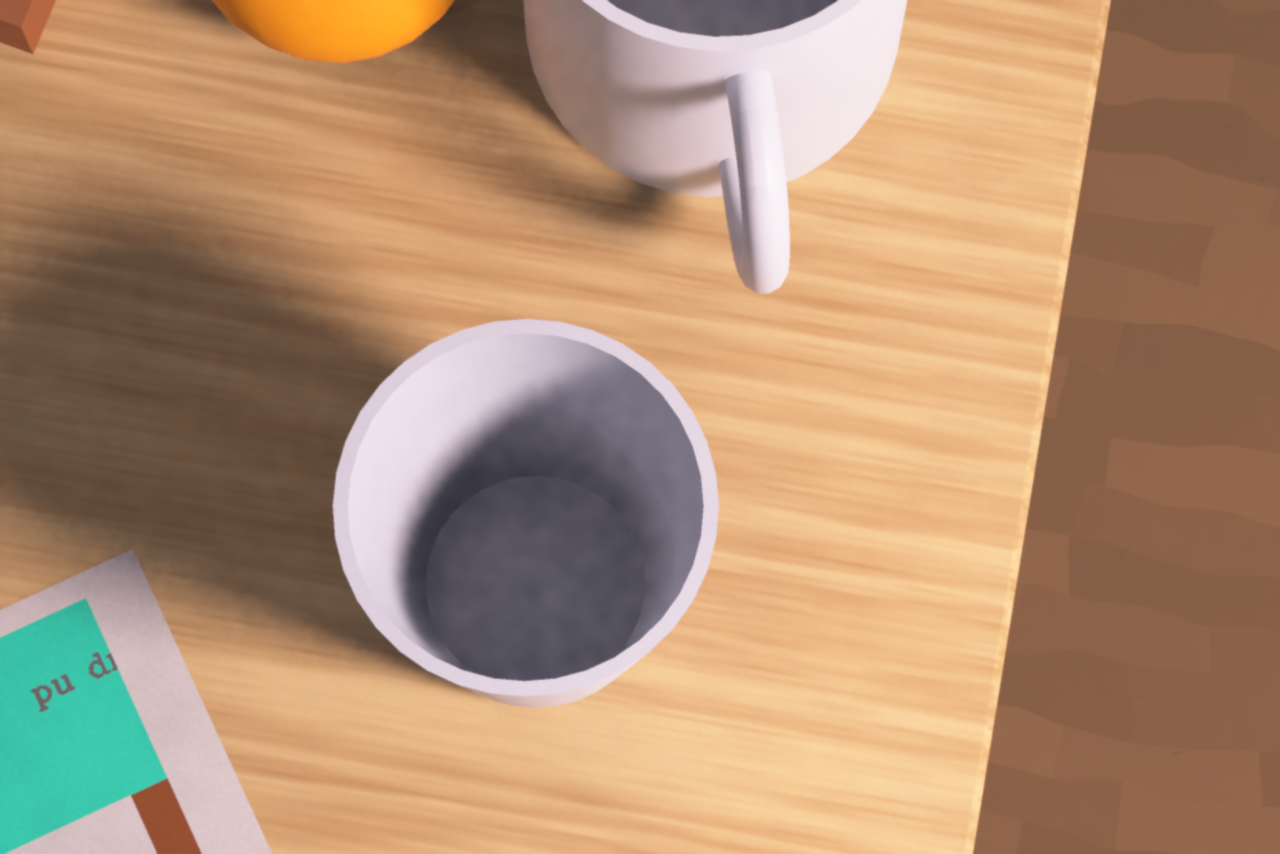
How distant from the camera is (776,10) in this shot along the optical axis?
95.2cm

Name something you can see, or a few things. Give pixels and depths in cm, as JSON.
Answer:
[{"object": "cup", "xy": [526, 510], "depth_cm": 92.5}]

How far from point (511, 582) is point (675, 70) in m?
0.129

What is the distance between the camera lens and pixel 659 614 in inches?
33.86

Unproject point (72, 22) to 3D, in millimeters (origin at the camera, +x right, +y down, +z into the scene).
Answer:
(-130, -93, 955)

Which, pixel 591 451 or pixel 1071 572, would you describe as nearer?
pixel 591 451

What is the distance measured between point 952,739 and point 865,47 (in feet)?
0.506

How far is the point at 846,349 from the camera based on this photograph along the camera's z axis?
36.91 inches

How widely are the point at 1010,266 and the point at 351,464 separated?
7.02 inches

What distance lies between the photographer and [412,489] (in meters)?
0.891

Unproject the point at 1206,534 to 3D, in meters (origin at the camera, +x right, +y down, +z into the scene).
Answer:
(0.232, 0.044, 1.706)

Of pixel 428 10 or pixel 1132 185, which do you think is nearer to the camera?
pixel 428 10

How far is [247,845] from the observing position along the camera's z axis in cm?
91.2

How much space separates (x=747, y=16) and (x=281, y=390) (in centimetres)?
13.6

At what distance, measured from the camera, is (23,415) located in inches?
36.77

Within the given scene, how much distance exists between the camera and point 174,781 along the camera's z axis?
91.5 centimetres

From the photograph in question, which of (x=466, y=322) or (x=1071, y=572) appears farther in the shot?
(x=1071, y=572)

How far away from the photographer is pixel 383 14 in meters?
0.910
